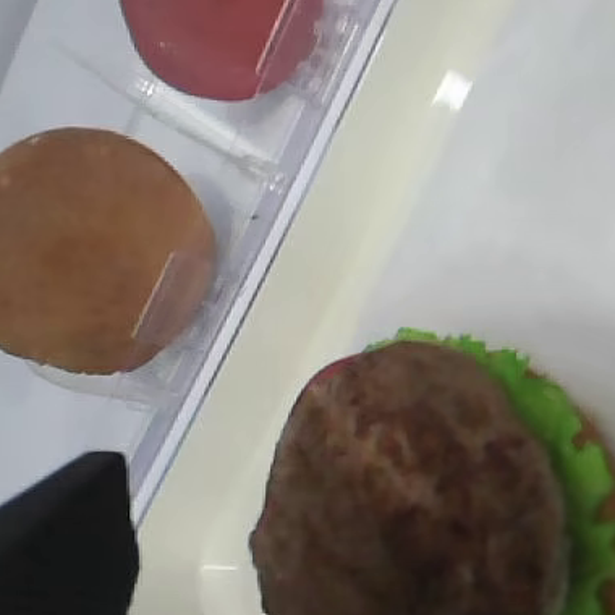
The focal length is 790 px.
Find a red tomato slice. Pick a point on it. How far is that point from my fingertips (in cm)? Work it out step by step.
Where the fingertips would meet: pixel (412, 490), depth ≈ 12.2 cm
Red tomato slice: pixel (222, 29), depth ≈ 30.1 cm
Forward = object depth − fingertip depth = 30.1 − 12.2 = 17.9 cm
Right of the fingertips ≈ -7.3 cm
Down from the fingertips ≈ -13.8 cm
Distance = √(forward² + right² + down²) = √(17.9² + (-7.3)² + (-13.8)²) = 23.8 cm
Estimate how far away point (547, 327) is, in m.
0.21
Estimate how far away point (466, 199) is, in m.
0.25
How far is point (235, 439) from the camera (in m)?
0.29
